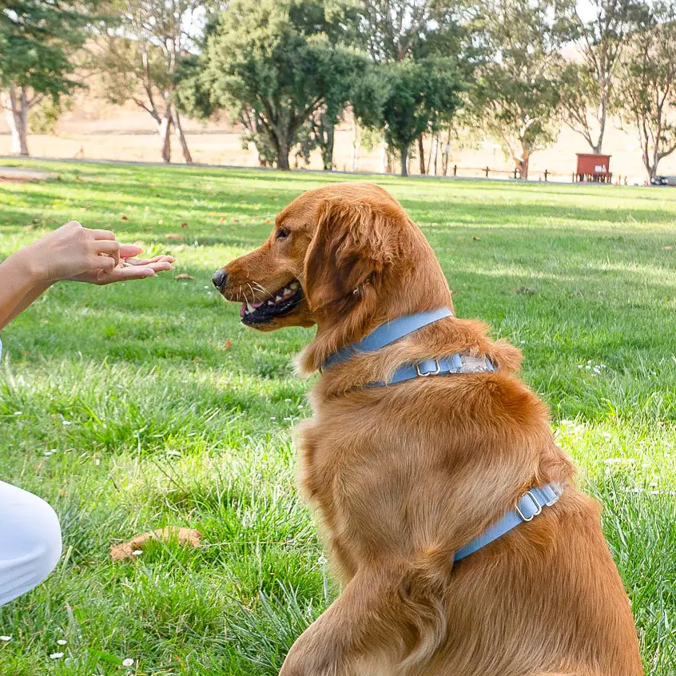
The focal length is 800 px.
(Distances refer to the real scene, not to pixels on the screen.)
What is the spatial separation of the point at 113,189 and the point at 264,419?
1670 centimetres

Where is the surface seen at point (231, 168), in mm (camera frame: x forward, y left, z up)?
(45390, 6003, 9540)

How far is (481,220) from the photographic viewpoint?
18163 millimetres

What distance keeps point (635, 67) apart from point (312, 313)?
68.5 m

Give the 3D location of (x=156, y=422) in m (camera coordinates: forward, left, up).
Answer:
(4.35, 0.99, -0.46)

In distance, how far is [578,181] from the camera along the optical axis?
65333mm

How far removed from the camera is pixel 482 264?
10.9 metres

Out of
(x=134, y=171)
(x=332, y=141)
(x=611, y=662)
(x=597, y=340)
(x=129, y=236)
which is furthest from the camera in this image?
(x=332, y=141)

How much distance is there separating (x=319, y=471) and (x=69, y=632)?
1103 mm

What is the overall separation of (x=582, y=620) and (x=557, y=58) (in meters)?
70.2

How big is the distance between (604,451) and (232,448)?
1953 millimetres

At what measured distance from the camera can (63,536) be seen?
3309 mm

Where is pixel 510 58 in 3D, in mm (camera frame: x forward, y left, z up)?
(63854, -13632, 21992)

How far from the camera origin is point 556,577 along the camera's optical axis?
7.16 feet

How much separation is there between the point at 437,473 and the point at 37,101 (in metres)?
63.8

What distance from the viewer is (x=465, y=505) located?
225 centimetres

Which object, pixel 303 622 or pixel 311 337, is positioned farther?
pixel 311 337

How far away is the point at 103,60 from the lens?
60.6m

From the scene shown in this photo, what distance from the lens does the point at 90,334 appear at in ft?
21.2

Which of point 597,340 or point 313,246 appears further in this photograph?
point 597,340

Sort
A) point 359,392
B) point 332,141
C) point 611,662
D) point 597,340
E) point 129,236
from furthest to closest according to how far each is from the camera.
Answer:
point 332,141 > point 129,236 > point 597,340 > point 359,392 > point 611,662

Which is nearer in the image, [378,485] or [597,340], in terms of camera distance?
[378,485]

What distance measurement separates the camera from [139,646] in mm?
2803
